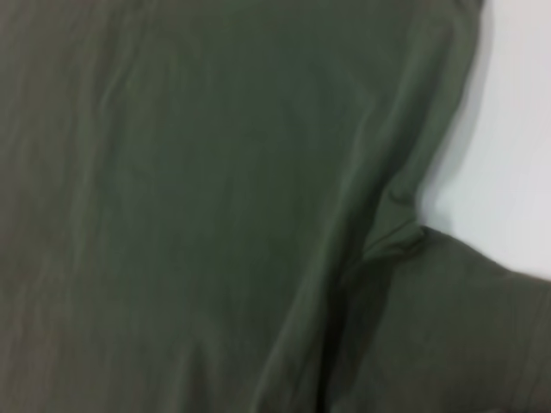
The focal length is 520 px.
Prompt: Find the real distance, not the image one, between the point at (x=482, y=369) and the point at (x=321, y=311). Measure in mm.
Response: Roughly 71 millimeters.

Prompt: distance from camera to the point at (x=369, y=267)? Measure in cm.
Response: 25.0 centimeters, roughly.

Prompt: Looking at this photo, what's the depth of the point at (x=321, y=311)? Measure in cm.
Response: It's about 24.2 centimeters away.

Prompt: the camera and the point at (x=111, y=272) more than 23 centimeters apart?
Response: Yes

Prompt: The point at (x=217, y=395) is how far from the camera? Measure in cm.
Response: It's about 26.0 centimeters away.

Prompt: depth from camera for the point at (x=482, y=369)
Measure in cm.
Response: It's roughly 21.7 centimeters from the lens.

